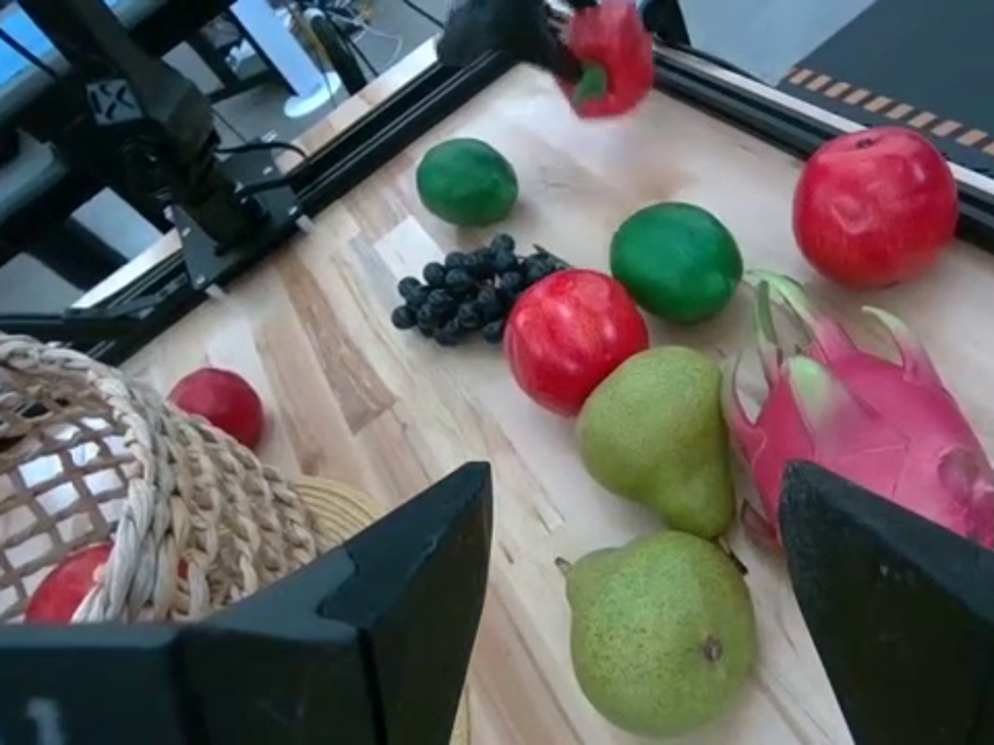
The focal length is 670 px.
1. If the dragon fruit located at (x=860, y=423) slides left in the image, does the sideways gap between it and the blurred pepper located at (x=607, y=50) get smaller? Answer in JSON.
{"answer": "yes"}
2. Where should a highlight box go to cover the dark frame rail located at (x=984, y=197), right or left? Answer in JSON.
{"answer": "right"}
3. Sideways bump of the dragon fruit located at (x=860, y=423) with the gripper: leading edge is left or right, camera view? Answer in JSON.
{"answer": "right"}
4. To drag the dark frame rail located at (x=984, y=197) toward the middle of the image, which side of it do you hold, right or left? Answer in JSON.
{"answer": "left"}
5. Going by the picture, should the red apple located at (x=874, y=203) be shifted left or right to make it less off-centre? Answer in JSON.
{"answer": "left"}
6. From the viewpoint of someone facing the lens, which side is the blurred pepper located at (x=607, y=50) on when compared to the red apple located at (x=874, y=203), left or right? Answer in JSON.
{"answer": "right"}
